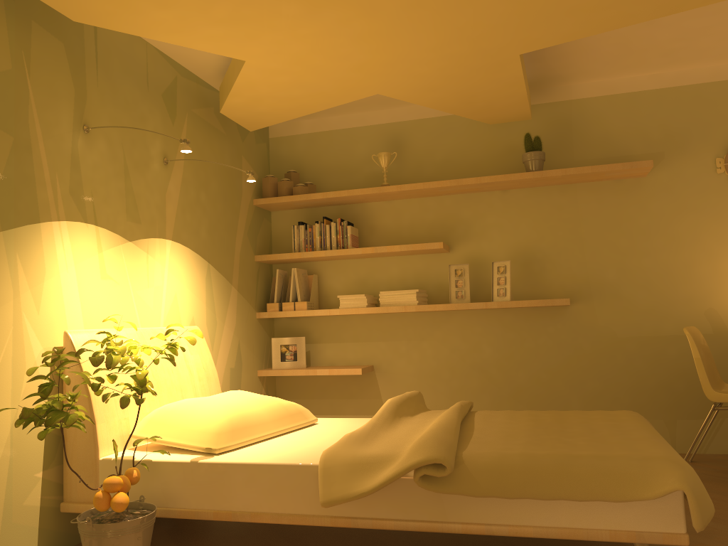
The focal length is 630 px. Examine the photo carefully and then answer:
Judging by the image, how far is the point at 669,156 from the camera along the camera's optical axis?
13.1 ft

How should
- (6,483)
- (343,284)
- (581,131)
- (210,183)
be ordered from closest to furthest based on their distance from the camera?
1. (6,483)
2. (210,183)
3. (581,131)
4. (343,284)

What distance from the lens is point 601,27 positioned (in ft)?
9.26

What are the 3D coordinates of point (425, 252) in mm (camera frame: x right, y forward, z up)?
(419, 4297, 138)

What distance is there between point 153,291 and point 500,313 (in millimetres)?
2234

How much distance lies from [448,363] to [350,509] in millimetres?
2217

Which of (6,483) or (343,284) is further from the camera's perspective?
(343,284)

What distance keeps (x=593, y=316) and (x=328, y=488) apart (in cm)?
255

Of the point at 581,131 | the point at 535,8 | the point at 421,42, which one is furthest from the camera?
the point at 581,131

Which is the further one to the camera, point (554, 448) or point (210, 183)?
point (210, 183)

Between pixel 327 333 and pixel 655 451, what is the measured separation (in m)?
2.80

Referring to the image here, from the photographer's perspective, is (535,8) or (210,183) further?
(210,183)

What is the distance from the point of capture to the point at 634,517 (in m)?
1.94

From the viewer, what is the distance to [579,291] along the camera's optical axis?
4102mm

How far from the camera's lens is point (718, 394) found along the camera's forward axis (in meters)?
3.18

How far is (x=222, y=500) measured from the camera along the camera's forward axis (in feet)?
7.62

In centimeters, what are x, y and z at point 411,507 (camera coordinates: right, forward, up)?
(16, 213, -79)

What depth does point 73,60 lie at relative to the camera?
278 cm

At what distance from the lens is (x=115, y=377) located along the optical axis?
2.39 metres

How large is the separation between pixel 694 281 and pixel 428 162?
1879 millimetres

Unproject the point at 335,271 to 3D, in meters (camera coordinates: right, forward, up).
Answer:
(-0.20, 4.57, 0.01)

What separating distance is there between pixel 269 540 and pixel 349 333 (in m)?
2.06

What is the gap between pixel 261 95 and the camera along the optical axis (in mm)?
3498
